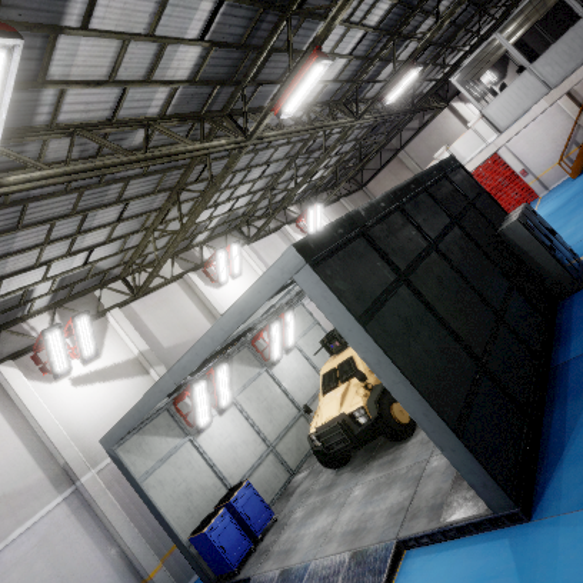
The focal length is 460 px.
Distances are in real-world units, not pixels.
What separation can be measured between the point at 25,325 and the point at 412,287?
37.8 feet

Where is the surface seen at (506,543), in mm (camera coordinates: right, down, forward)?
(2580, 3086, 5930)

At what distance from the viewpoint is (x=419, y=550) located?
693 centimetres

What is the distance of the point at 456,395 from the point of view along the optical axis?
6752 mm

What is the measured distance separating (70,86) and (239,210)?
13552 millimetres

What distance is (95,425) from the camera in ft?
42.0

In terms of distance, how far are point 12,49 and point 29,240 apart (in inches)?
270

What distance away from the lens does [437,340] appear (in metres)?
7.33

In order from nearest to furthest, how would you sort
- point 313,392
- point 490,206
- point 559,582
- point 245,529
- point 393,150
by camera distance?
1. point 559,582
2. point 245,529
3. point 490,206
4. point 313,392
5. point 393,150

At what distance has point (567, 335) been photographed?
1001 cm

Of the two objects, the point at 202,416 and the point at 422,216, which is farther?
the point at 202,416

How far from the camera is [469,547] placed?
6296 millimetres

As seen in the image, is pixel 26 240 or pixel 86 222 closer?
pixel 26 240

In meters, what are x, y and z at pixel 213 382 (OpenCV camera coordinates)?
(-2.28, 2.59, 12.83)

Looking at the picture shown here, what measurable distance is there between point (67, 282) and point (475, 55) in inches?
678

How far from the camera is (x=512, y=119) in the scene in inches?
741

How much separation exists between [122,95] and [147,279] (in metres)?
8.12

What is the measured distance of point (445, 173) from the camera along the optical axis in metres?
12.7

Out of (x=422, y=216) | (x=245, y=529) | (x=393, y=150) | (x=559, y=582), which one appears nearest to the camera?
(x=559, y=582)

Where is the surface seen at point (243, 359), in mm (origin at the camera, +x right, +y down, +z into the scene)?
(-1665, 2255, 15093)

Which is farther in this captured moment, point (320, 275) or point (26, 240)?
point (26, 240)

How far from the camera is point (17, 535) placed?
402 inches

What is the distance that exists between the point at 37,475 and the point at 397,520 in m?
9.09
